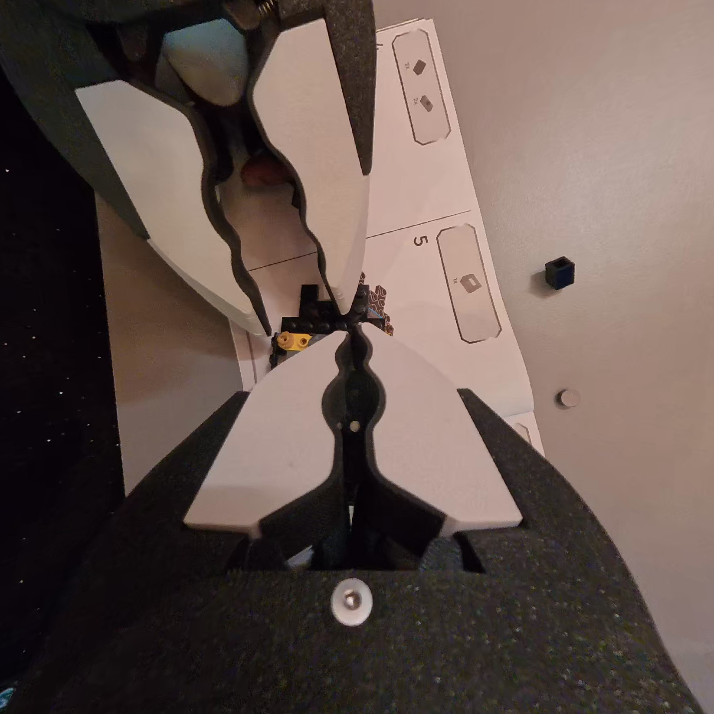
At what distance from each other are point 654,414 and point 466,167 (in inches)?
5.30

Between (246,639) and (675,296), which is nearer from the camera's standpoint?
(246,639)

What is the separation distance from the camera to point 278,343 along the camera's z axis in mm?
159

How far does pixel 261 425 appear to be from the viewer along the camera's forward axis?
3.34 inches

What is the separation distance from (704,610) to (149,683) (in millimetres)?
204

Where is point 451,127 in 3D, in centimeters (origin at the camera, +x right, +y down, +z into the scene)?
(4.4, -10.6, 16.3)

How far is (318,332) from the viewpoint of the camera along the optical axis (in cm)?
16.2

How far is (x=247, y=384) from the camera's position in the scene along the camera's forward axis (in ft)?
0.558

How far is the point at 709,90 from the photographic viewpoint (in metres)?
0.149

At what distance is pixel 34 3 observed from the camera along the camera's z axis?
0.279 ft

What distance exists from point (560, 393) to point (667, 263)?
7.1cm

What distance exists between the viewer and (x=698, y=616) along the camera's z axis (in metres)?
0.141

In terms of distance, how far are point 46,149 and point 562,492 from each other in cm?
26.9

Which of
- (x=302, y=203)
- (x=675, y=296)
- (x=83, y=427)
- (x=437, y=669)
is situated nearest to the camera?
(x=437, y=669)

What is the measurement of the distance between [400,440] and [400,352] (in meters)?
0.037

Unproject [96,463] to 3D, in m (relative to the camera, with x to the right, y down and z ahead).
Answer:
(-0.136, 0.056, 0.182)

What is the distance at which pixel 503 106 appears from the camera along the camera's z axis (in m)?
0.160

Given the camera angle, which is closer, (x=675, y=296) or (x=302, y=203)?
(x=302, y=203)

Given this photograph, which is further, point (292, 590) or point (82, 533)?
point (82, 533)

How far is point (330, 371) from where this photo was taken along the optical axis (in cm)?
10.3

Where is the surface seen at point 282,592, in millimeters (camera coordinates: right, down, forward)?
(-11, 34, 50)

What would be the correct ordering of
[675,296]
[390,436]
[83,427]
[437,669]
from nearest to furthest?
[437,669] → [390,436] → [675,296] → [83,427]

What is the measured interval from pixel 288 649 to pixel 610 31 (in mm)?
244
